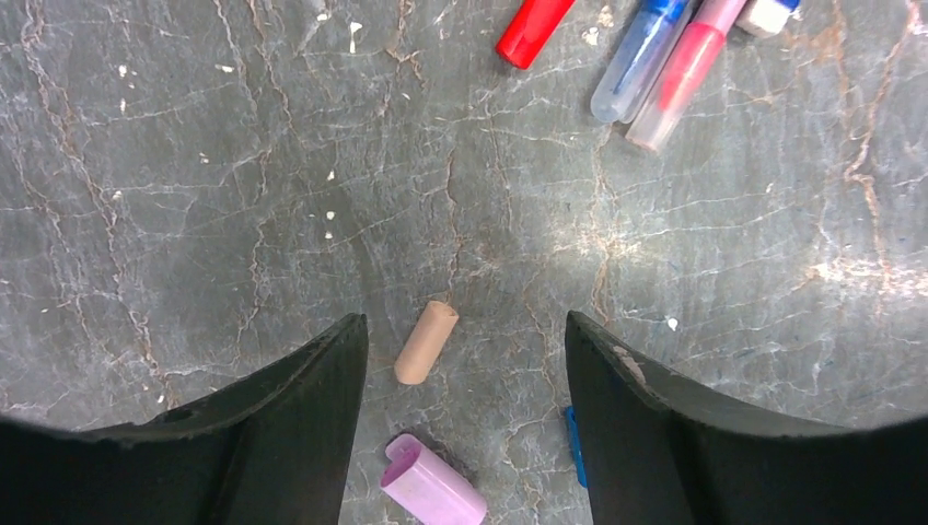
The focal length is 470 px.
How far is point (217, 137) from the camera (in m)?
0.155
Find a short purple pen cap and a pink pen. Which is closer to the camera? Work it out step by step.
Short purple pen cap: pixel (420, 481), depth ≈ 17.6 cm
Pink pen: pixel (700, 44), depth ≈ 14.2 cm
Compare the depths: 14.2 < 17.6
Closer to the camera: pink pen
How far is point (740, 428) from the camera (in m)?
0.063
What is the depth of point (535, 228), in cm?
16.7
